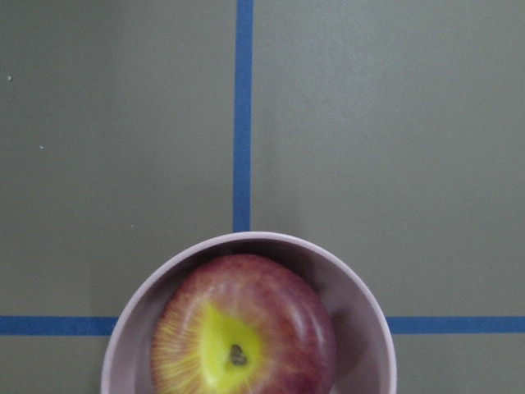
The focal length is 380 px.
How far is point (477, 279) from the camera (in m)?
0.232
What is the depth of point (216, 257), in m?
0.177
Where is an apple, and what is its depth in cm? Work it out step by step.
Pixel: (244, 327)
Edges: (157, 324), (330, 324)
Size in the image = 330 - 157 = 173 px
Physical size ≈ 7.7 cm
Distance = focal length * physical size / size in the image = 380 * 7.7 / 173 = 16.9 cm
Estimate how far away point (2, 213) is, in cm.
20.4
